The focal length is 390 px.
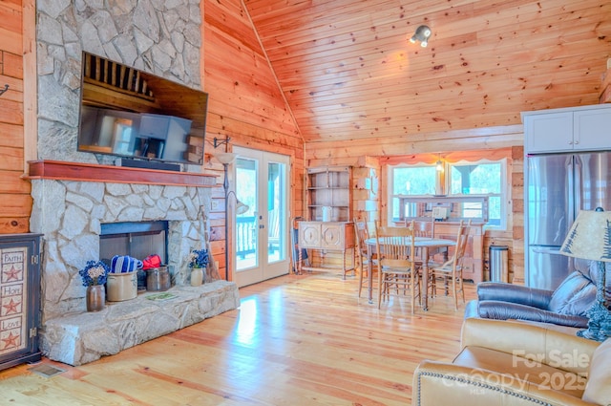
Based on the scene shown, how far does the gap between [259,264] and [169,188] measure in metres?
2.28

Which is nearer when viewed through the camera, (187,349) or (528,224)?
(187,349)

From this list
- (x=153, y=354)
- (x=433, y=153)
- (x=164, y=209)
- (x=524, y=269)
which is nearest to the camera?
(x=153, y=354)

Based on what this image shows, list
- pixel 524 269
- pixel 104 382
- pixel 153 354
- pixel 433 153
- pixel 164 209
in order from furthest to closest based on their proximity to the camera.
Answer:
pixel 433 153
pixel 524 269
pixel 164 209
pixel 153 354
pixel 104 382

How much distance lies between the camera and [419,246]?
441cm

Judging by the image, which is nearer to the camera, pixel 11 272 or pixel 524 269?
pixel 11 272

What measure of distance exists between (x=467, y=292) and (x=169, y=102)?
462 centimetres

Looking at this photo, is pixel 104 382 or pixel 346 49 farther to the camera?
pixel 346 49

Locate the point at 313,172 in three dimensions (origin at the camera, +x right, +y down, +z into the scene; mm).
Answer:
(150, -564, 7176)

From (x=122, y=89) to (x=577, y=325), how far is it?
4039 millimetres

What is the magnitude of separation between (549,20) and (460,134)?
1957 mm

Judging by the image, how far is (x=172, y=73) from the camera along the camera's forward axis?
4496mm

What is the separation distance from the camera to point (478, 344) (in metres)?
2.13

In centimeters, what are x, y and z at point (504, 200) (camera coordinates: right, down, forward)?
(328, -5, 640)

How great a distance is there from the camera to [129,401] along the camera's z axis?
8.00ft

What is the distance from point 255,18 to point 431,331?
15.1ft

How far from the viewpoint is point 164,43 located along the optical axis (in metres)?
4.41

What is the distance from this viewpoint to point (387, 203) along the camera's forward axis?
744 cm

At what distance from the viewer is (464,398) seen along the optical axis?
1.45 m

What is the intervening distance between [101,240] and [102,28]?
6.73ft

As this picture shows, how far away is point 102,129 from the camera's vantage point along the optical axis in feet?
11.7

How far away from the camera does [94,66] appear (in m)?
3.47

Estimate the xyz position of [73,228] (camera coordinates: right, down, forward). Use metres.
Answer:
(-2.02, 0.22, 3.38)
